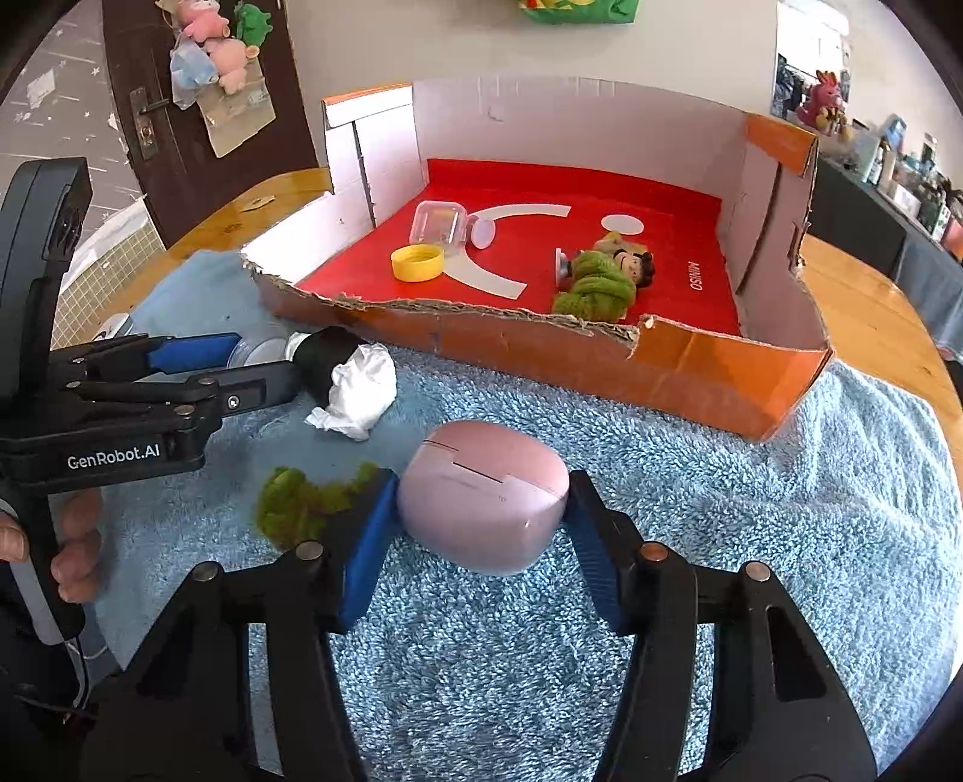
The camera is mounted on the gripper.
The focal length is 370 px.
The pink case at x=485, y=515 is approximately 4.8 centimeters in width.
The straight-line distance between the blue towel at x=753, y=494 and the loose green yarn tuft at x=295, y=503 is 16.7 centimeters.
